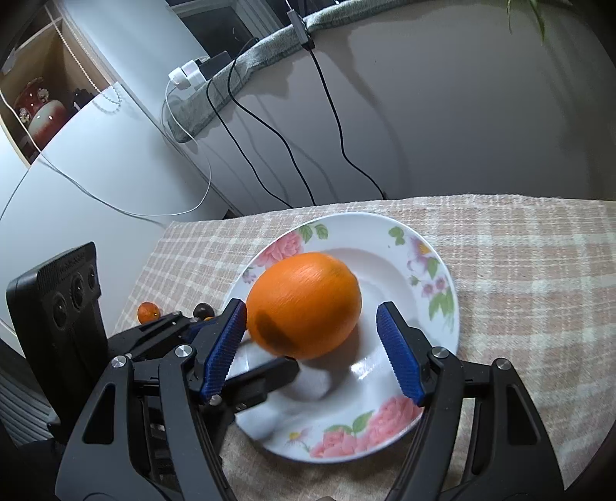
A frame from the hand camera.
Could you estimate how far the spot at pixel (244, 278) is from the camera (mm)? -> 201
How much larger is the depth of the spot at pixel (469, 155) than that of the spot at pixel (368, 290) (mm)? -> 128
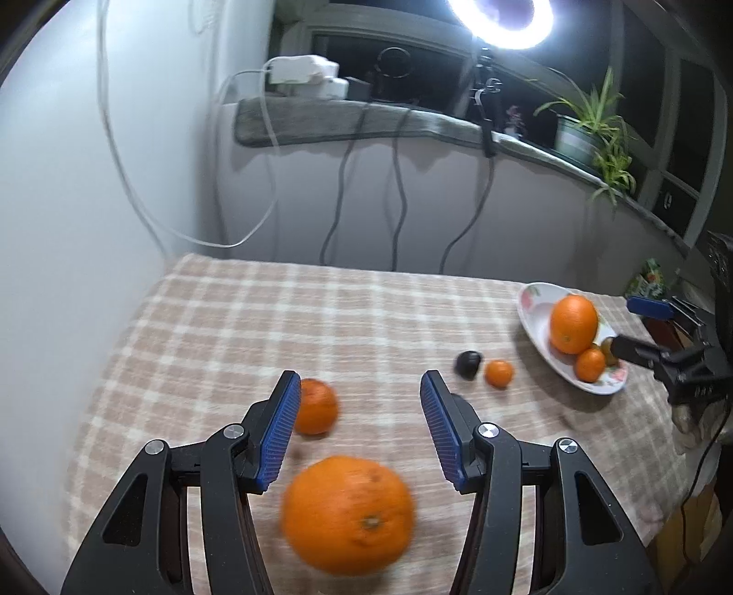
Could you estimate how far the spot at pixel (451, 179) is from the camera (mm)? -> 441
How much larger is the depth of the spot at pixel (484, 260) than that of the spot at pixel (203, 253) (mm)? -> 144
